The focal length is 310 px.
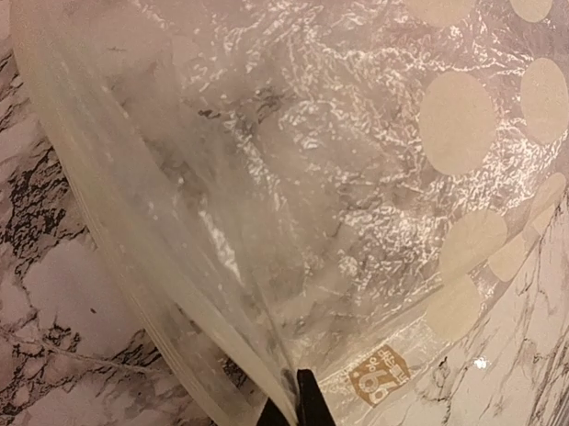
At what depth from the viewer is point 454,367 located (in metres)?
0.136

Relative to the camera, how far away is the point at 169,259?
98 millimetres

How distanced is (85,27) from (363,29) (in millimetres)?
130

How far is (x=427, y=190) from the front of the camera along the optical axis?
0.140m

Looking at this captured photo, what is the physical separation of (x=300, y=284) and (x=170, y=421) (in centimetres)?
7.2

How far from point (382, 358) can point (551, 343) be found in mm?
206

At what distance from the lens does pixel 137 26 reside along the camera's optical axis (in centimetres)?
10.3

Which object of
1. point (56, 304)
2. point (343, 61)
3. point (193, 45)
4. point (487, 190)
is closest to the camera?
point (56, 304)

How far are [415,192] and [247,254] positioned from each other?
0.084 metres

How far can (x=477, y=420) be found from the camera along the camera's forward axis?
14.0cm

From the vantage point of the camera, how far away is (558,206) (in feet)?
0.683

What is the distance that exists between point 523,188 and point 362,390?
0.575 ft

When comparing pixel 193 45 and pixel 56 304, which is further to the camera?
pixel 193 45

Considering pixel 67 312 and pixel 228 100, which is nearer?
pixel 67 312

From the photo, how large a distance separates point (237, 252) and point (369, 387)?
8.2 centimetres

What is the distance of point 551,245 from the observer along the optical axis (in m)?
0.194

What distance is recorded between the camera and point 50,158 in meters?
0.087

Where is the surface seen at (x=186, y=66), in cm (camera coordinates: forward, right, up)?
(10.8, -3.9, 5.7)

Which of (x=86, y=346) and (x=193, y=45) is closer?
(x=86, y=346)

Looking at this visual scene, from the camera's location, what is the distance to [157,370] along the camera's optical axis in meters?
0.091

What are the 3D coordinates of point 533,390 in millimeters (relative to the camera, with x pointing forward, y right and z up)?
(168, 206, -146)

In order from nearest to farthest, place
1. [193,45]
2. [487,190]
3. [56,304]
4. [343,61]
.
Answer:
[56,304] → [193,45] → [343,61] → [487,190]

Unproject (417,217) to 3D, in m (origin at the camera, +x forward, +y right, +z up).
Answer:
(0.136, 0.062, -0.002)
